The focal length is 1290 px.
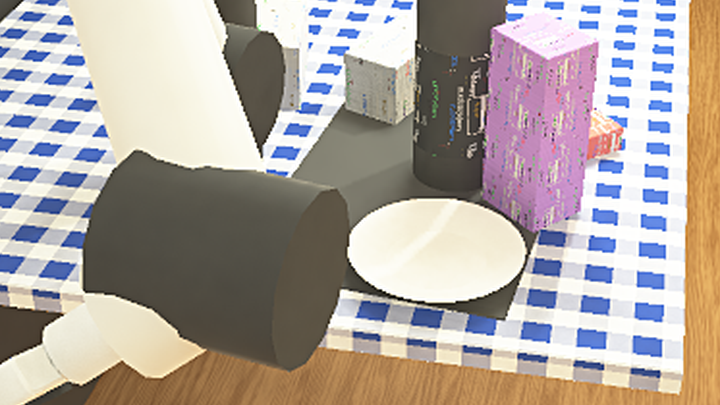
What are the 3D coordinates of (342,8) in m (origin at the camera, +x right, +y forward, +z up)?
(-0.022, 1.687, 0.252)

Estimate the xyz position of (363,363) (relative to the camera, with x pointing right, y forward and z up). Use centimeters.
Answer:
(0.8, 217.6, -27.0)

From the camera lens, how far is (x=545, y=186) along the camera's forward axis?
1234 mm

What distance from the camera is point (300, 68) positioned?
144.6 cm

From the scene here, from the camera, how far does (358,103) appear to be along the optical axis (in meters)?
1.446

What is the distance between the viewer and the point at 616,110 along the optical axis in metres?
1.466

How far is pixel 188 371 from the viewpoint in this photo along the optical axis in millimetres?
2165

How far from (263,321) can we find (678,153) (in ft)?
2.593

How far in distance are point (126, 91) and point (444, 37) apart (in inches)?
19.29

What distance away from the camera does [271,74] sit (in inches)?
44.43

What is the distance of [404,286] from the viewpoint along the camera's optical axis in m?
1.173

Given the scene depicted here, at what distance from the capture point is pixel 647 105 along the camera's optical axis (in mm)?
1477

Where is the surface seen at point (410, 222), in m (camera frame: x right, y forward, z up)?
(0.049, 1.256, -0.020)

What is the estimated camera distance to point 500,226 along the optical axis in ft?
4.066
